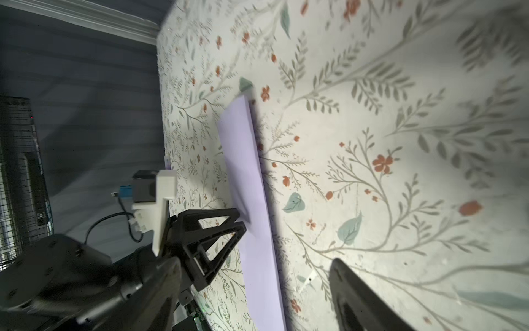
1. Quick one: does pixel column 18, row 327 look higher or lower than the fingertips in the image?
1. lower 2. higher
1
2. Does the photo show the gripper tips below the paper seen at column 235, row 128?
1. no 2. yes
2
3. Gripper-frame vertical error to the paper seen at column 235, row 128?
Up by 0.7 centimetres.
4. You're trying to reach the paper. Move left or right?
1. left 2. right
1
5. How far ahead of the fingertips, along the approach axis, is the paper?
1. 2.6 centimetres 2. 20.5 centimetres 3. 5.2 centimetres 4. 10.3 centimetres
2
